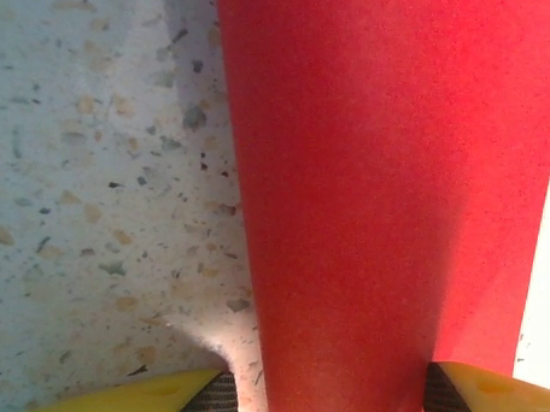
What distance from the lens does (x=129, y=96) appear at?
0.216ft

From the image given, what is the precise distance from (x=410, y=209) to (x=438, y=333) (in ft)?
0.126

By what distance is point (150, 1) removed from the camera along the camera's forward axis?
0.063 metres

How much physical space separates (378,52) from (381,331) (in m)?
0.055

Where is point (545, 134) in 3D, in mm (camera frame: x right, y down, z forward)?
(64, -17, 106)

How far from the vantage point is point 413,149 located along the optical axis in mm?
84

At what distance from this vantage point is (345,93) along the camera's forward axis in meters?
0.074

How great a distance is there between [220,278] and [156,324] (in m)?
0.013

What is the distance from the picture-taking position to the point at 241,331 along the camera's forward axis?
0.292ft

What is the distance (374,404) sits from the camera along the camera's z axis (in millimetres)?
103

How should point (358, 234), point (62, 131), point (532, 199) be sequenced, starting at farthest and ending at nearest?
point (532, 199) > point (358, 234) > point (62, 131)

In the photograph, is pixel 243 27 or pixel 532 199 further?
pixel 532 199

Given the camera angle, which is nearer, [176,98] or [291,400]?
[176,98]

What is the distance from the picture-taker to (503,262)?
0.383 ft

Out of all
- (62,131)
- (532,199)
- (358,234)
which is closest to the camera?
(62,131)

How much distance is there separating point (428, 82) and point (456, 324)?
63 millimetres

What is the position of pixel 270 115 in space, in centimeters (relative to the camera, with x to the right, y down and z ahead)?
(-0.1, -1.4, 7.3)

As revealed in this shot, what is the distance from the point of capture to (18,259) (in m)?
0.068

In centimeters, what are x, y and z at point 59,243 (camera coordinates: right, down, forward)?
(-3.0, 0.5, 6.9)

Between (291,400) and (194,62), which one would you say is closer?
(194,62)

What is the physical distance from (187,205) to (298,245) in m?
0.021

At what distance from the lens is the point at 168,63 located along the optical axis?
6.6 cm
